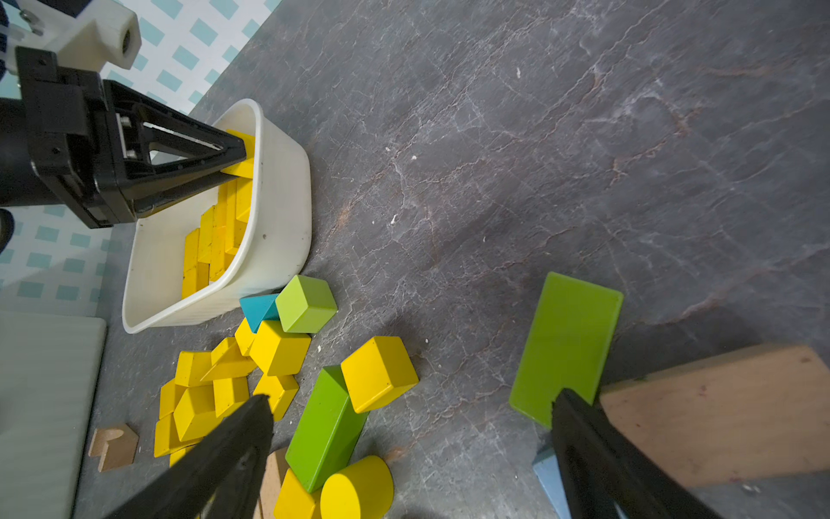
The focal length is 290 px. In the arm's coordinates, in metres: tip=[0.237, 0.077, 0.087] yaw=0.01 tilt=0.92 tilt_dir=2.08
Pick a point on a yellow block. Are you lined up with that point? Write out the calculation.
Yellow block: pixel (378, 372)
Where the gripper would land if lowered straight down: (488, 391)
Offset right in the image ≈ -0.053 m
Offset up in the image ≈ 0.009 m
Image right, in the arm's axes = (cos(yaw), sin(yaw)) = (cos(0.01), sin(0.01)) = (1.000, 0.010)
Image up, in the arm's axes = (-sin(yaw), cos(yaw)) = (-0.010, 1.000)
Move = offset right × image right + offset up × image up = -0.053 × (1.000, 0.010) + 0.009 × (-0.010, 1.000) = (-0.053, 0.008) m
New position = tip + move = (0.237, 0.077) + (-0.053, 0.008) = (0.184, 0.085) m
Length of the move = √((-0.053)² + 0.008²) = 0.054 m
Lined up (within 0.02 m)? 0.054 ≥ 0.02, so no
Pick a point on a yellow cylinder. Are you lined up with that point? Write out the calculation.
Yellow cylinder: pixel (359, 492)
Where the gripper would land if lowered straight down: (488, 391)
Offset right in the image ≈ -0.066 m
Offset up in the image ≈ -0.048 m
Image right, in the arm's axes = (cos(yaw), sin(yaw)) = (cos(0.01), sin(0.01)) = (1.000, 0.010)
Image up, in the arm's axes = (-sin(yaw), cos(yaw)) = (-0.010, 1.000)
Move = offset right × image right + offset up × image up = -0.066 × (1.000, 0.010) + (-0.048) × (-0.010, 1.000) = (-0.066, -0.049) m
New position = tip + move = (0.237, 0.077) + (-0.066, -0.049) = (0.171, 0.028) m
Length of the move = √((-0.066)² + (-0.049)²) = 0.082 m
Lined up (within 0.02 m)? 0.082 ≥ 0.02, so no
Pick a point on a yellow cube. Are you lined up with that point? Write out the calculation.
Yellow cube: pixel (281, 388)
Where the gripper would land if lowered straight down: (488, 391)
Offset right in the image ≈ -0.158 m
Offset up in the image ≈ -0.006 m
Image right, in the arm's axes = (cos(yaw), sin(yaw)) = (cos(0.01), sin(0.01)) = (1.000, 0.010)
Image up, in the arm's axes = (-sin(yaw), cos(yaw)) = (-0.010, 1.000)
Move = offset right × image right + offset up × image up = -0.158 × (1.000, 0.010) + (-0.006) × (-0.010, 1.000) = (-0.158, -0.008) m
New position = tip + move = (0.237, 0.077) + (-0.158, -0.008) = (0.079, 0.069) m
Length of the move = √((-0.158)² + (-0.008)²) = 0.158 m
Lined up (within 0.02 m)? 0.158 ≥ 0.02, so no
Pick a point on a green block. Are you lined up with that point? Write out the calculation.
Green block: pixel (577, 310)
Where the gripper would land if lowered straight down: (488, 391)
Offset right in the image ≈ 0.049 m
Offset up in the image ≈ 0.035 m
Image right, in the arm's axes = (cos(yaw), sin(yaw)) = (cos(0.01), sin(0.01)) = (1.000, 0.010)
Image up, in the arm's axes = (-sin(yaw), cos(yaw)) = (-0.010, 1.000)
Move = offset right × image right + offset up × image up = 0.049 × (1.000, 0.010) + 0.035 × (-0.010, 1.000) = (0.049, 0.035) m
New position = tip + move = (0.237, 0.077) + (0.049, 0.035) = (0.286, 0.112) m
Length of the move = √(0.049² + 0.035²) = 0.060 m
Lined up (within 0.02 m)? 0.060 ≥ 0.02, so no
